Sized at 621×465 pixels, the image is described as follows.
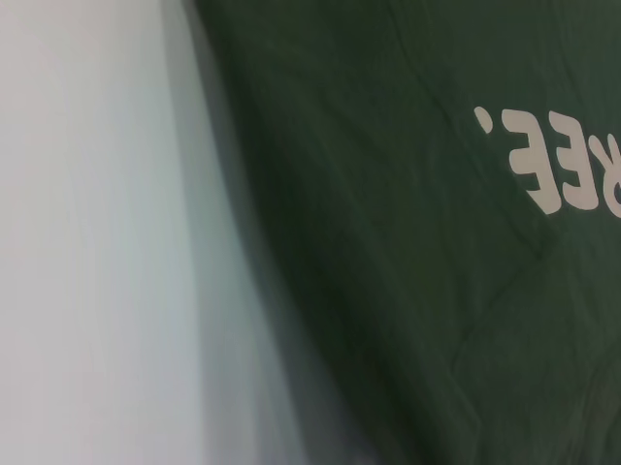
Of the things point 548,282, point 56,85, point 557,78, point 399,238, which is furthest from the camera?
point 557,78

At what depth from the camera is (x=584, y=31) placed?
343 millimetres

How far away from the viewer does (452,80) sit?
26.0 cm

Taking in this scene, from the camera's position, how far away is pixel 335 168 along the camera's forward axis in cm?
19.7

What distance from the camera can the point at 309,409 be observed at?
0.185 meters

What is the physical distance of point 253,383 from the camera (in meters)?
0.176

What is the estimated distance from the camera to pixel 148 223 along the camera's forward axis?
169 millimetres

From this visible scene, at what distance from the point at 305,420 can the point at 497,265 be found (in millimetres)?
106

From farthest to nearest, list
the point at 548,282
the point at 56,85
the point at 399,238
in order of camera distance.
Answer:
the point at 548,282, the point at 399,238, the point at 56,85

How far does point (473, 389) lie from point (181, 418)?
106mm

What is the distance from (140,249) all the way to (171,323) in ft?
0.073

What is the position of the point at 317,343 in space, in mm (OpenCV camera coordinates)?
(5, 35, 192)

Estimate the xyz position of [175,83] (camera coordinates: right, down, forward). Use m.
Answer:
(-0.040, -0.047, 0.183)

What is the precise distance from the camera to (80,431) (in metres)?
0.146

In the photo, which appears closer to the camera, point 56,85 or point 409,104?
point 56,85

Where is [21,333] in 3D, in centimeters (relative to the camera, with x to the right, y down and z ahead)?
(-6.8, 2.4, 14.4)

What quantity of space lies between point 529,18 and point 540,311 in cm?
15.9

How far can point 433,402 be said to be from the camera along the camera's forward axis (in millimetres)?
193

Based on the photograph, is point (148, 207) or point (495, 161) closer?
point (148, 207)

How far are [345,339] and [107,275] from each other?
0.254 ft

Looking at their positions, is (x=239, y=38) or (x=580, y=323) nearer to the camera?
(x=239, y=38)

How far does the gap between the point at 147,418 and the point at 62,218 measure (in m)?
0.057

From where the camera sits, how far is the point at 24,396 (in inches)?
5.57
